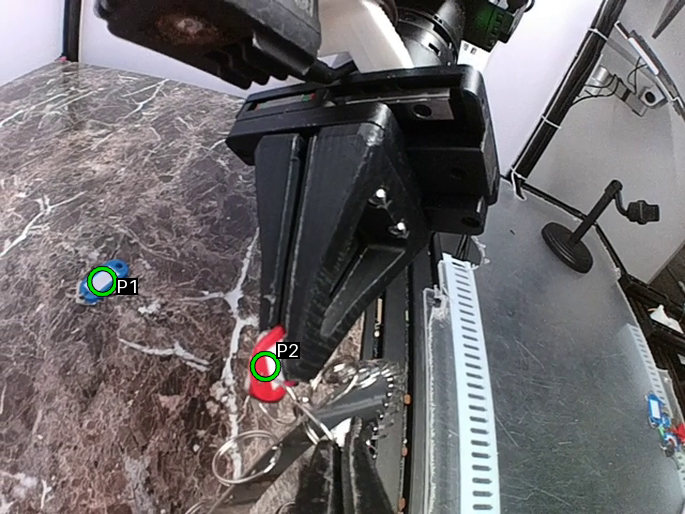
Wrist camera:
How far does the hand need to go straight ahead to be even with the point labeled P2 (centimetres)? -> 2.1
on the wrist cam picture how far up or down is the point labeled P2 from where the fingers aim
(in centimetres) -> up by 1.4
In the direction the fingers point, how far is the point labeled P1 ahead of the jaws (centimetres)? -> 16.2
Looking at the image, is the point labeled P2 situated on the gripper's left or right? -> left
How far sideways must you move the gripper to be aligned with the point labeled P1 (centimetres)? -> left by 18.9
